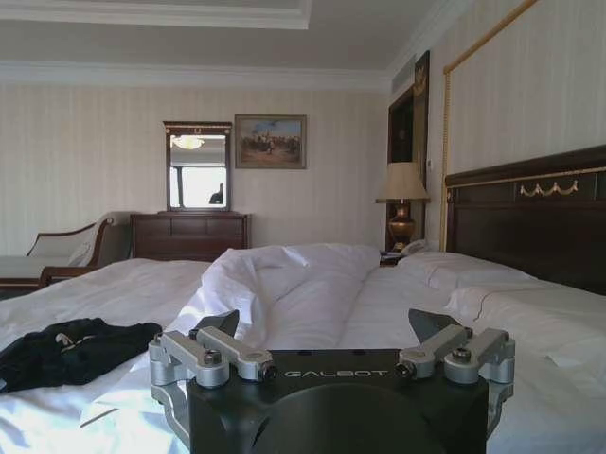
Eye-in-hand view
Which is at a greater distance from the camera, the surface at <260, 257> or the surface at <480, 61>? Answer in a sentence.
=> I think the surface at <480, 61>.
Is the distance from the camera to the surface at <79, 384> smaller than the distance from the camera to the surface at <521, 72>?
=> Yes.
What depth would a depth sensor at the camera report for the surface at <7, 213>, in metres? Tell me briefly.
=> Estimated at 4.04 m.
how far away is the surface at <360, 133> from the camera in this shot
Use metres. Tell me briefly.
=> Depth: 4.23 m.
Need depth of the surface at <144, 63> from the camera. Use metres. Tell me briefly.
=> Looks like 3.96 m.
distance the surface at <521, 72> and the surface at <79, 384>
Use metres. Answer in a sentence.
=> My estimate is 2.20 m.
